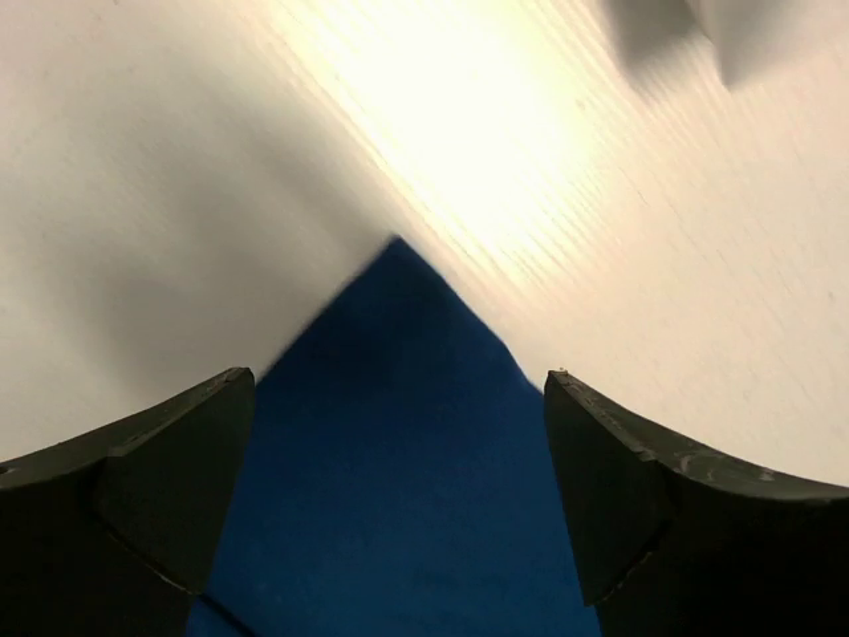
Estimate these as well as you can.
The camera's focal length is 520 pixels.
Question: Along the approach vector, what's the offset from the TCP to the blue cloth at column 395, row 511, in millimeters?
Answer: 6 mm

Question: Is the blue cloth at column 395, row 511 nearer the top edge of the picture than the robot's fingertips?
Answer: no

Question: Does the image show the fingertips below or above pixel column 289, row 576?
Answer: above

